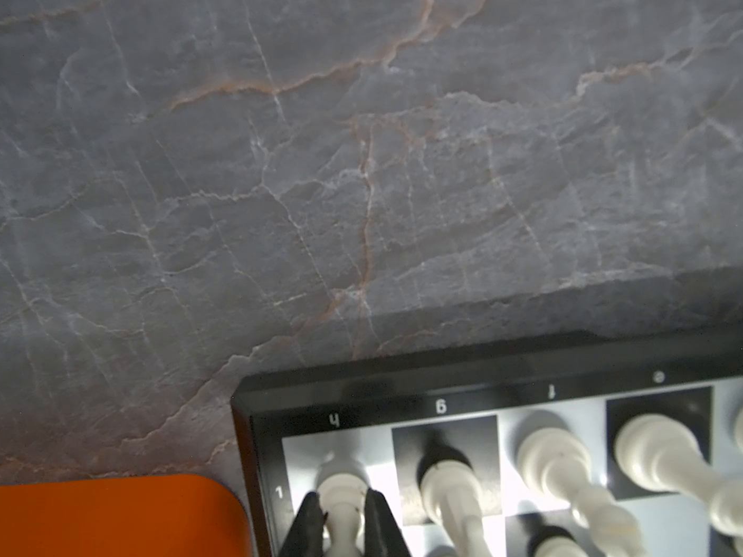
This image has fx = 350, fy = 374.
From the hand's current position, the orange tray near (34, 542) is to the left.
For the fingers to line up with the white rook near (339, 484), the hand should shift 0.001 m left.
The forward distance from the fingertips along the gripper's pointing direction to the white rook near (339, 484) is 0.010 m.
